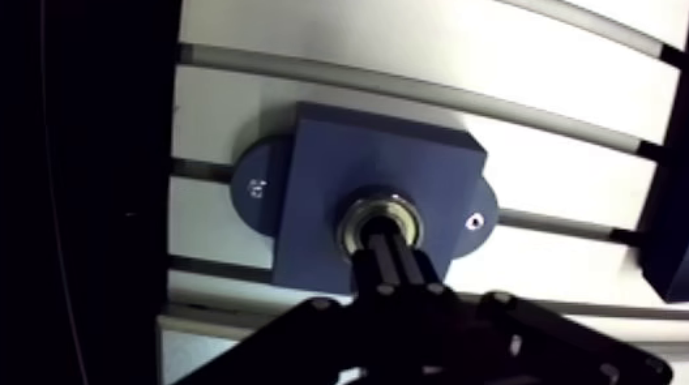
1. Find the real distance, not the image one, between the blocky blue housing at (x=329, y=167) and the point at (x=684, y=324).
a: 1335 millimeters b: 284 millimeters c: 615 millimeters
b: 284 millimeters
2. Find the real distance, not the image one, between the point at (x=337, y=148) and the shiny round bearing at (x=381, y=208).
a: 57 millimeters b: 28 millimeters
b: 28 millimeters
3. Find the real distance, not the image one, between the point at (x=290, y=225) and the point at (x=456, y=99).
a: 89 millimeters b: 148 millimeters
a: 89 millimeters
4. Find the real distance, not the image one, between the point at (x=439, y=16) and the point at (x=230, y=316).
a: 80 millimeters b: 172 millimeters c: 37 millimeters
b: 172 millimeters
5. distance from camera to the point at (x=456, y=99)?
a: 212 millimeters b: 949 millimeters c: 100 millimeters d: 449 millimeters
a: 212 millimeters
6. Work out how far the shiny round bearing at (x=381, y=208) is from the camera's viewpoint.
a: 93 millimeters b: 46 millimeters c: 23 millimeters d: 189 millimeters
d: 189 millimeters
